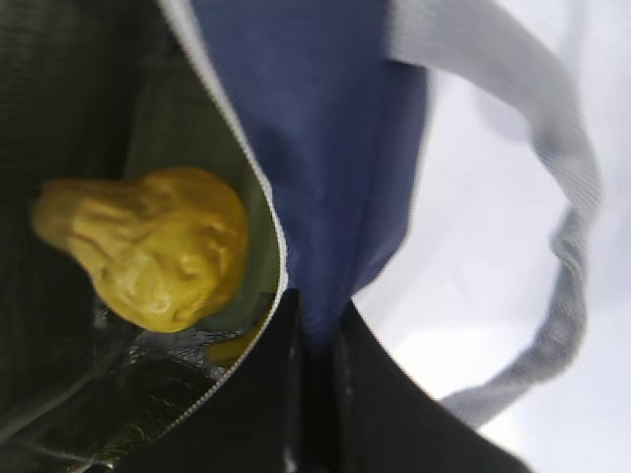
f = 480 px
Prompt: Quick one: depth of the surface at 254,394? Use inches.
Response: 2.9 inches

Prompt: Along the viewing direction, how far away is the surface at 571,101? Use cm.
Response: 27.7 centimeters

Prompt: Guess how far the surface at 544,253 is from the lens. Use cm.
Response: 28.4 centimeters

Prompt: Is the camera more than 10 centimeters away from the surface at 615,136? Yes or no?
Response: yes

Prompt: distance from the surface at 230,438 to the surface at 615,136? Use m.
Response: 0.286 meters

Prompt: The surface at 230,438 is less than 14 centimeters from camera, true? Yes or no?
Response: yes

